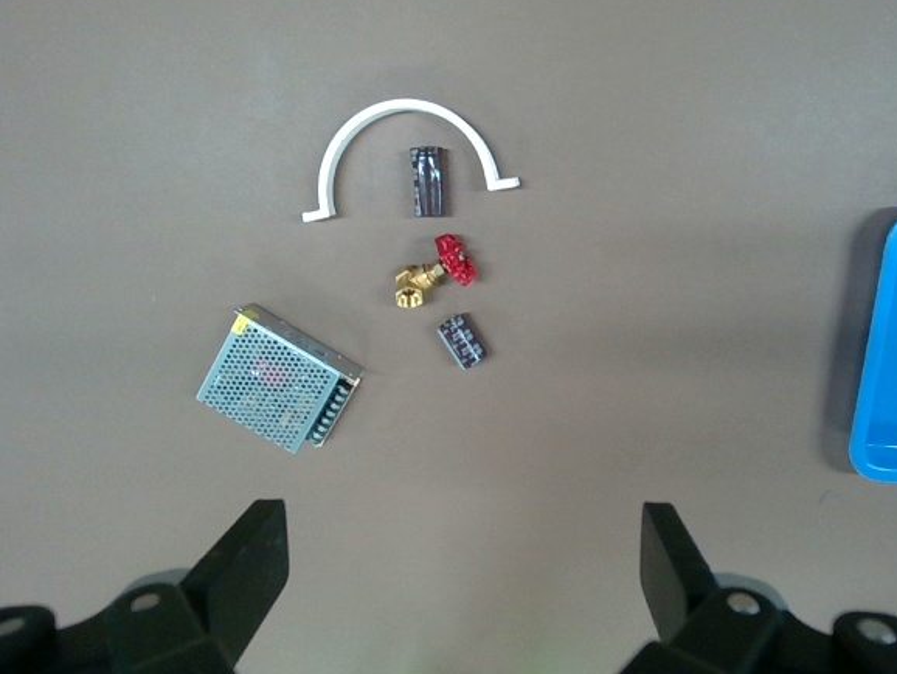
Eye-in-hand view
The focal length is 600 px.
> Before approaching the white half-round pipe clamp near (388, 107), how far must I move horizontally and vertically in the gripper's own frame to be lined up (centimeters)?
Left by 9.0 cm, then up by 20.6 cm.
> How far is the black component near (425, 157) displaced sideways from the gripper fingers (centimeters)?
Left by 5.8 cm.
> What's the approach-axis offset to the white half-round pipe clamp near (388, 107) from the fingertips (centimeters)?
About 38.5 cm.
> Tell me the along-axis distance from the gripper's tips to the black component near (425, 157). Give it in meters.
About 0.386 m.
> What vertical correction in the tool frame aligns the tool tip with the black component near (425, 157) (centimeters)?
Up by 16.3 cm.
